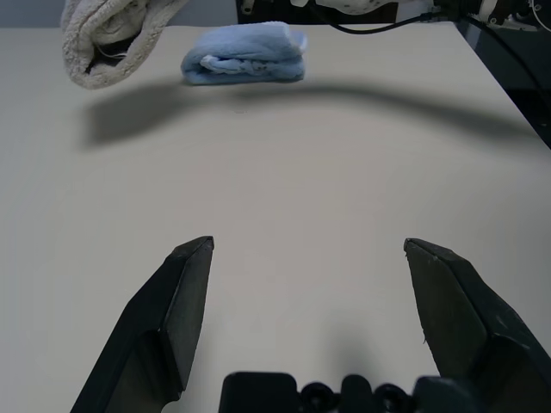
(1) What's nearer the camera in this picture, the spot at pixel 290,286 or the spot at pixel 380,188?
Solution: the spot at pixel 290,286
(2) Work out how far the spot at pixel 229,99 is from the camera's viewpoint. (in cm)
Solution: about 44.7 cm
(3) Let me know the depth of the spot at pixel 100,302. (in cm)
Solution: about 21.2 cm
